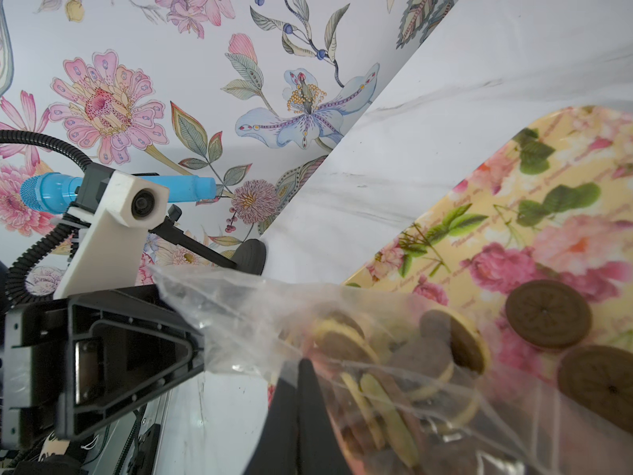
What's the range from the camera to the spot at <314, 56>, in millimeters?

385 millimeters

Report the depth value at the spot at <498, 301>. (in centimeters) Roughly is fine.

16 centimeters

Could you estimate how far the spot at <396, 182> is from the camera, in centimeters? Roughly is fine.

27 centimeters

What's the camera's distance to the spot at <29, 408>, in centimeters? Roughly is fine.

11 centimeters

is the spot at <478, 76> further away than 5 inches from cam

yes

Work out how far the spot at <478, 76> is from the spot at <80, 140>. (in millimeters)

519 millimeters

